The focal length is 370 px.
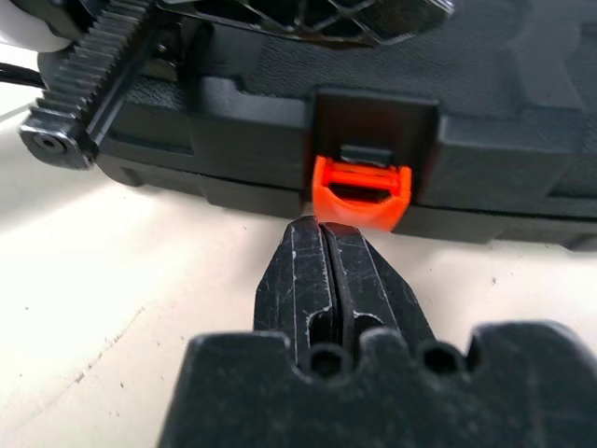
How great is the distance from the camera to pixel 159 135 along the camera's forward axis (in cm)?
11.9

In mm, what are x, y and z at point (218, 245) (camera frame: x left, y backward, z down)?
(29, -138, 9)

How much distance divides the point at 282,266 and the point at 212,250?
0.224ft

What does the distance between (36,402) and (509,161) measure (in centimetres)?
15.2

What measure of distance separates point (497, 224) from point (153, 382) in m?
0.121

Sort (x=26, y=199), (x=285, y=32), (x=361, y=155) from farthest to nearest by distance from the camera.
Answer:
(x=26, y=199) > (x=361, y=155) > (x=285, y=32)

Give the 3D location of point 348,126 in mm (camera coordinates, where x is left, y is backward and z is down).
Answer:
(-15, -106, -27)

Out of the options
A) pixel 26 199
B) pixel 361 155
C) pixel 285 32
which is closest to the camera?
pixel 285 32

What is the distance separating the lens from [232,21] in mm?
88

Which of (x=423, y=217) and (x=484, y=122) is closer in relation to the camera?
(x=484, y=122)

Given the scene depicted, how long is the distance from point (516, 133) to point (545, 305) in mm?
65

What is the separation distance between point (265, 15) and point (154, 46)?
0.097 feet

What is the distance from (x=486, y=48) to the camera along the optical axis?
111 millimetres

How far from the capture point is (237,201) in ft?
0.449

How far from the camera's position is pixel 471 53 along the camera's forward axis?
110mm

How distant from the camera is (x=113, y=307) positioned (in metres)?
0.126

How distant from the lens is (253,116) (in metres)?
0.102

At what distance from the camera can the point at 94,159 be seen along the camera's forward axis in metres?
0.075

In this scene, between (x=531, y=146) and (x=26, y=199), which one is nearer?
(x=531, y=146)

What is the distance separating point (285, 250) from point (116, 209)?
0.097 metres

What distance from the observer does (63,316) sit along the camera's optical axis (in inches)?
4.86

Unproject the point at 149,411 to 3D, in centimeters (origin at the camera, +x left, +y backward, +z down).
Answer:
(4.4, -10.9, 5.7)
